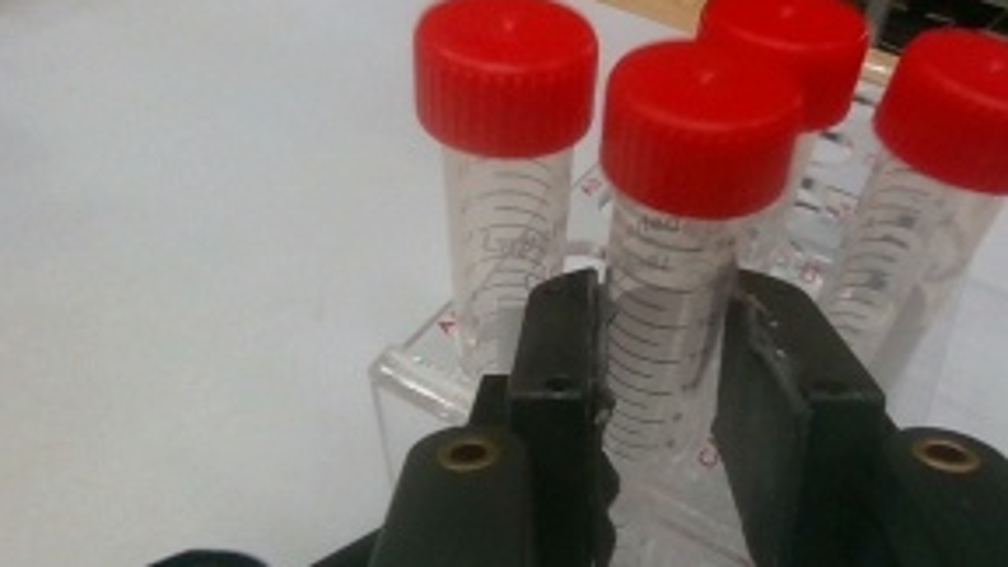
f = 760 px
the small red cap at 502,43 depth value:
0.081 m
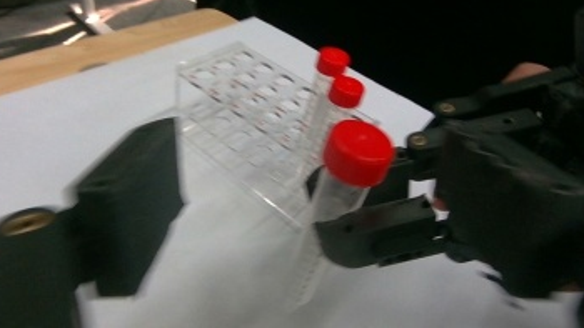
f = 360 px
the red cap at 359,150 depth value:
0.107 m
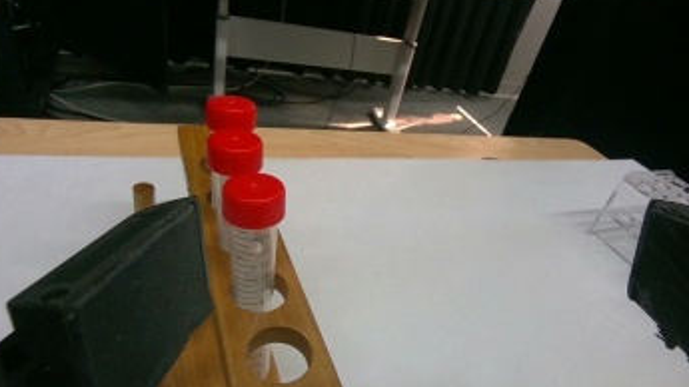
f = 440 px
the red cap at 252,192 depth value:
0.143 m
